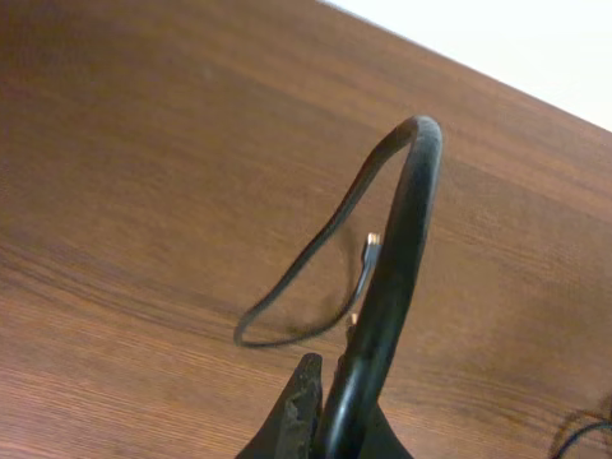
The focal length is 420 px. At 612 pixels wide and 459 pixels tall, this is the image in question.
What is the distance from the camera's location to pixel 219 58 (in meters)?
0.456

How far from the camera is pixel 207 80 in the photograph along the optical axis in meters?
0.444

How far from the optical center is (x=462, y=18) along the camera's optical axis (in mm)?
475

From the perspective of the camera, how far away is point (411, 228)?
0.232 feet

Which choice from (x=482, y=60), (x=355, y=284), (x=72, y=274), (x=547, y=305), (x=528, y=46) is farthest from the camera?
(x=482, y=60)

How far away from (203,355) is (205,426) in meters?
0.056

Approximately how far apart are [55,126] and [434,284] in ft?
1.294

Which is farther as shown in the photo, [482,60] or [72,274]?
[482,60]

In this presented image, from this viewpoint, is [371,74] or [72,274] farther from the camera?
[371,74]

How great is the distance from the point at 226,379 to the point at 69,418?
0.384ft

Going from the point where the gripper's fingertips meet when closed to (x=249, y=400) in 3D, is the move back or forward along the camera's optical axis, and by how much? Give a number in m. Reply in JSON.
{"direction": "forward", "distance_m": 0.259}

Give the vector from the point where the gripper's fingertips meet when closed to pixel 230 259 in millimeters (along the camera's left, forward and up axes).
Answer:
(75, 294, 6)

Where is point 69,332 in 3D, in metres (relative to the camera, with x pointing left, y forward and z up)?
(0.188, 0.344, -0.082)

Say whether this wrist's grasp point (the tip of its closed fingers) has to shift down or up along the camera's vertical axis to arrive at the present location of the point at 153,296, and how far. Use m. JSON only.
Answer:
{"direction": "down", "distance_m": 0.024}

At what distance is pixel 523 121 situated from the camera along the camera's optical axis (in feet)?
1.721

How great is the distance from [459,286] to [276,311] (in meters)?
0.197

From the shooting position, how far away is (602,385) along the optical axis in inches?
16.78

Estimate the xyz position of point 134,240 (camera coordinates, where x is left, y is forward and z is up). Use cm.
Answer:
(15.0, 37.7, -1.0)

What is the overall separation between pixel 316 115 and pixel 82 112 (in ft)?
0.754

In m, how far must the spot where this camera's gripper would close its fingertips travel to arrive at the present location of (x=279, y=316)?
0.291

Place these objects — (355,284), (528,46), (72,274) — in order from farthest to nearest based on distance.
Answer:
(528,46) > (355,284) > (72,274)

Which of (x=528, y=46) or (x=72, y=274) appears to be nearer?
(x=72, y=274)

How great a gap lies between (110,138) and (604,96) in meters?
0.591

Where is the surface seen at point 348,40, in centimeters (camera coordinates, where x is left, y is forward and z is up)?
(-5.3, 50.4, 23.2)

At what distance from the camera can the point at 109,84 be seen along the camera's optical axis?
41.9 centimetres

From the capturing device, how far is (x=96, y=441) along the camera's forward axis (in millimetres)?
324

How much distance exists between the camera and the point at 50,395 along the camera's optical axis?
32.7cm
